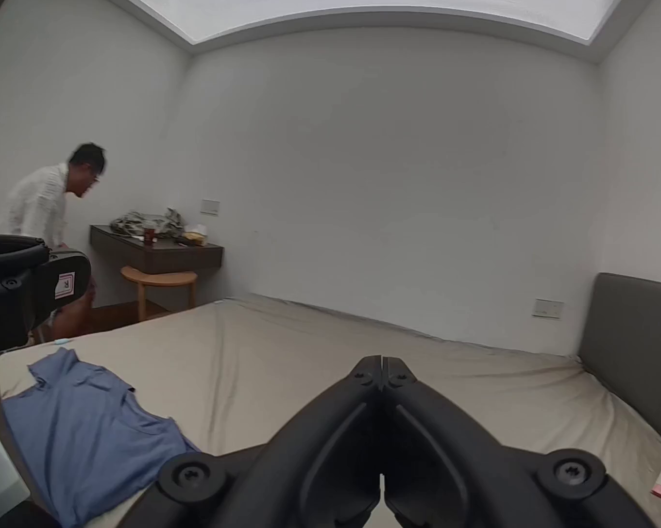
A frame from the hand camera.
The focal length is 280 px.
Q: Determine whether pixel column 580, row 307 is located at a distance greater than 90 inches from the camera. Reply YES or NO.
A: NO
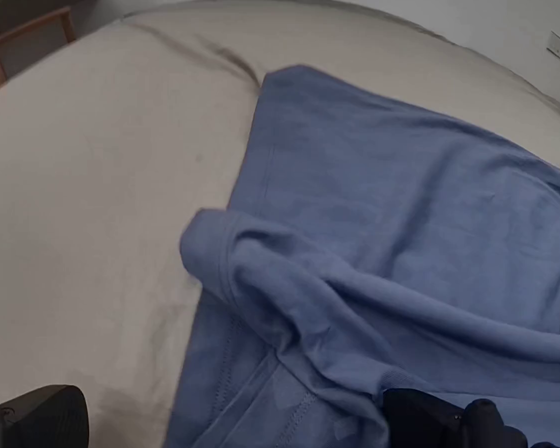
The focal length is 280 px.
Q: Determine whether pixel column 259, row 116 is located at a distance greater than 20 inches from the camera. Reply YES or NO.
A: NO
